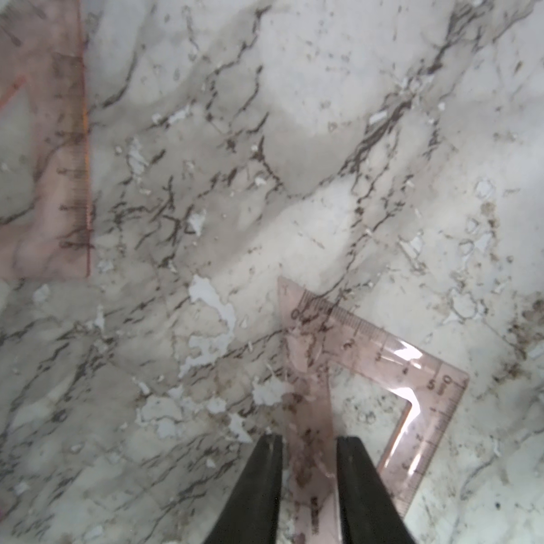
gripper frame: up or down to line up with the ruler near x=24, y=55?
Up.
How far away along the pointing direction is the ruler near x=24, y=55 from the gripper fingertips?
4.0 cm.
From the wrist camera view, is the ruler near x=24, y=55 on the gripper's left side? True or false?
True.
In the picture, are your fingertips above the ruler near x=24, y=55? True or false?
False.
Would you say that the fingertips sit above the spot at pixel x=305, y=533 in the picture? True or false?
True.
